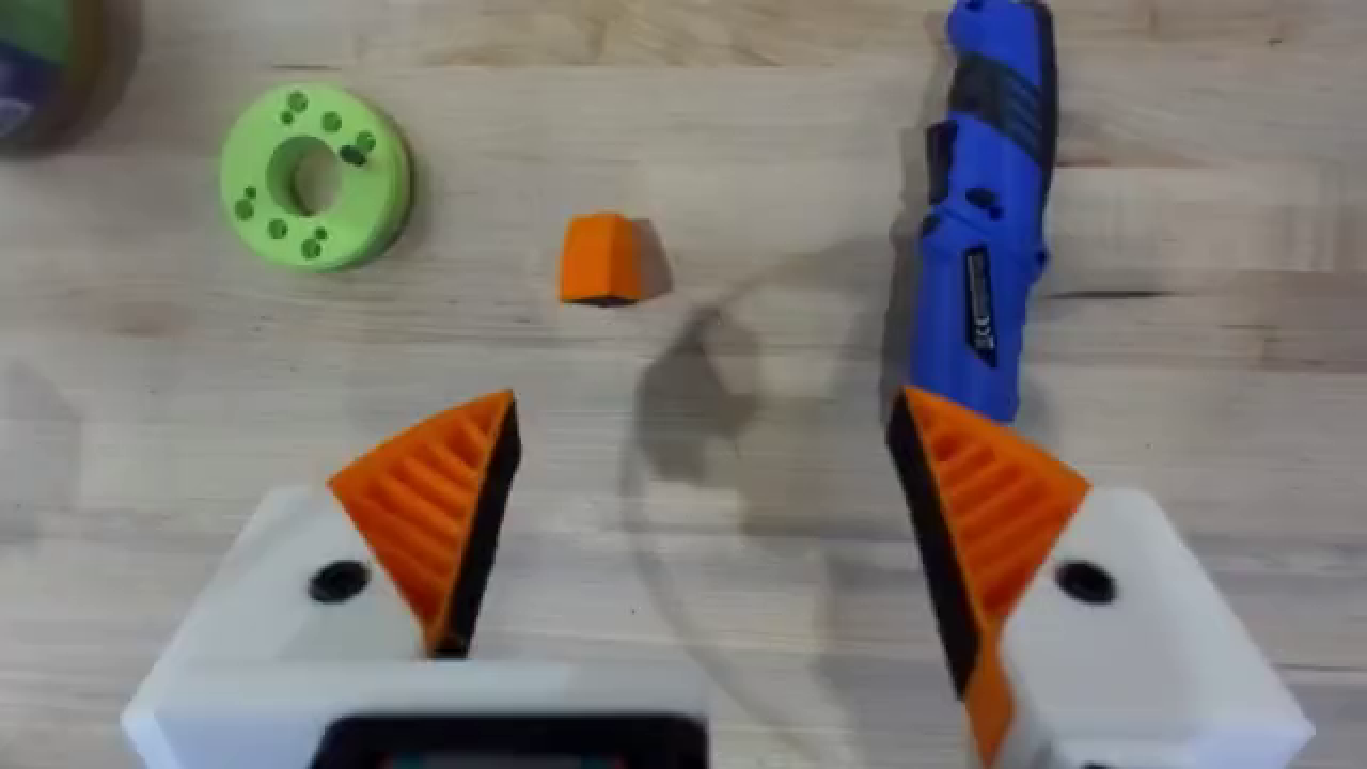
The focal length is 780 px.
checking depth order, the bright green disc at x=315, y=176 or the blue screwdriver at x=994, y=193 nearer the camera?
Should be the blue screwdriver.

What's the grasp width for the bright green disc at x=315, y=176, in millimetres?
Around 91 millimetres across.

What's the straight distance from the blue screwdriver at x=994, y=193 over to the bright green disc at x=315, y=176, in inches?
Roughly 12.5 inches.

